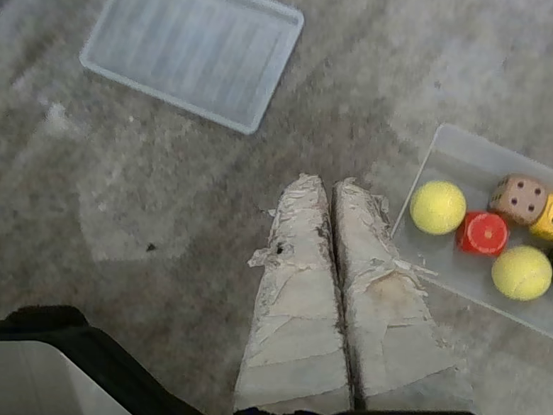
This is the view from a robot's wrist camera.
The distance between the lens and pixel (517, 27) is 0.614 meters.
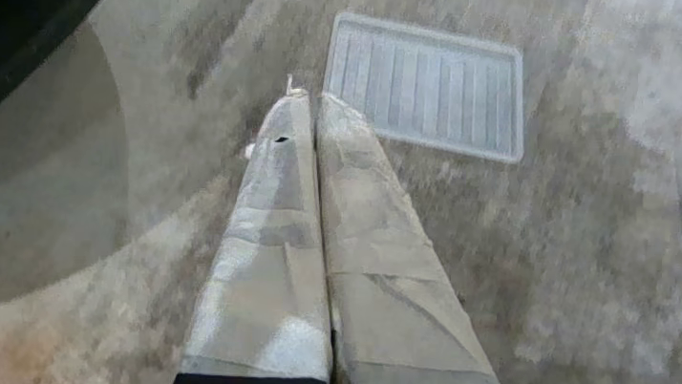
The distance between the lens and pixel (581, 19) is 0.976 meters.
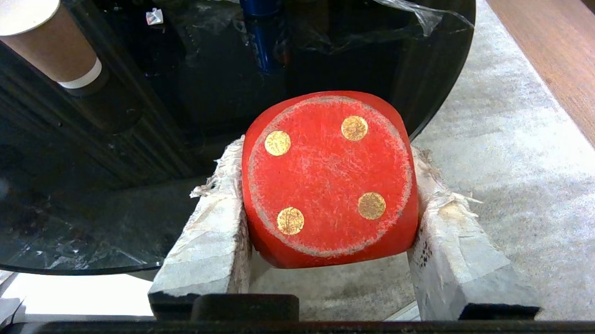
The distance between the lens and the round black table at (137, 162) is 0.335 meters.
